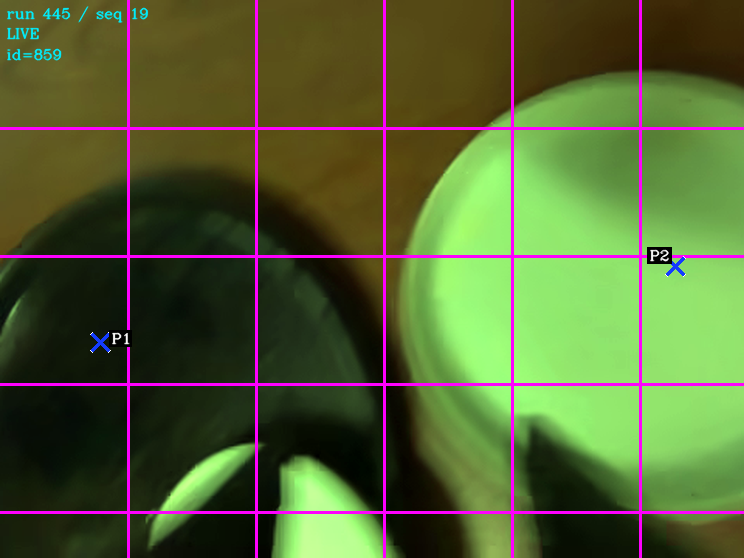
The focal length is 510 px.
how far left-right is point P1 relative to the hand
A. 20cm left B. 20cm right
A
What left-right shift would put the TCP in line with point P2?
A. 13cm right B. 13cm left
A
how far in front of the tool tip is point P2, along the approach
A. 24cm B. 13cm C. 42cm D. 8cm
B
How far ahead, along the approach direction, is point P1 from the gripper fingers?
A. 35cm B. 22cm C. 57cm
B
